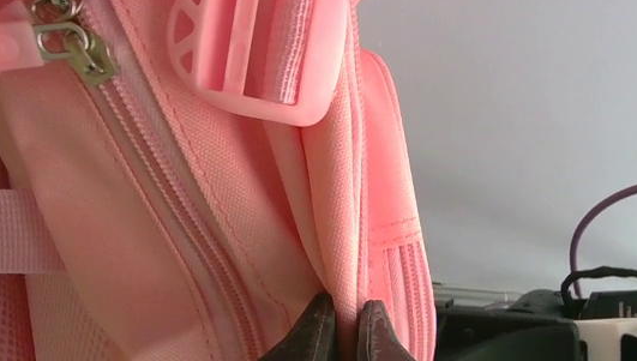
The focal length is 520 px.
Input: I'd like the distance from the camera to the pink buckle located at (253, 43).
Output: 0.134 metres.
Input: Give the depth of the surface at (278, 226) relative to the camera.
Output: 0.148 metres.
Input: does the surface at (576, 132) sit closer to the lens than the surface at (173, 271) does
Return a boolean.
Output: False
Input: Report the depth value at the surface at (238, 106).
Output: 0.135 metres.
Input: Is the surface at (157, 277) more than 0.07 metres from where the picture was taken? Return a boolean.
Output: True
Input: I'd like the distance from the camera to the surface at (215, 29).
Output: 0.134 metres.
Input: I need to know if the surface at (122, 56) is closer than 0.2 metres to the camera. Return a boolean.
Output: True
Input: how far between the surface at (238, 106) and the pink buckle located at (253, 43)
Output: 0.016 metres.
